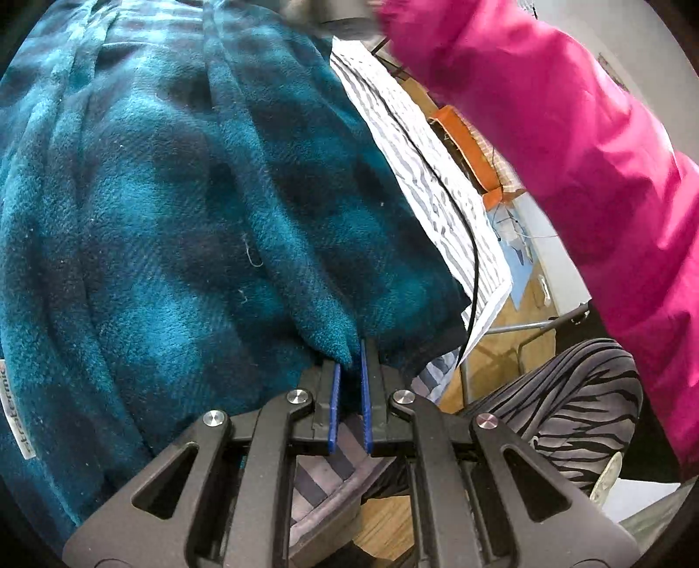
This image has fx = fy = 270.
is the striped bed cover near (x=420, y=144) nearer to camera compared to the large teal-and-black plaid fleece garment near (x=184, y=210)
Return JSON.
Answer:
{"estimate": false}
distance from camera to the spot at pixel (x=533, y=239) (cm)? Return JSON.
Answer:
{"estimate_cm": 241.7}
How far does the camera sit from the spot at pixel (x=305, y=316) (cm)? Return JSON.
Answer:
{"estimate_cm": 11.2}
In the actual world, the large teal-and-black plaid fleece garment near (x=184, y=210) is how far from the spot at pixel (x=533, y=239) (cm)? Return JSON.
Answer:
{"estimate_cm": 311.9}
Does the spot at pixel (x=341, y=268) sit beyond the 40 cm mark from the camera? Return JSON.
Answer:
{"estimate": false}
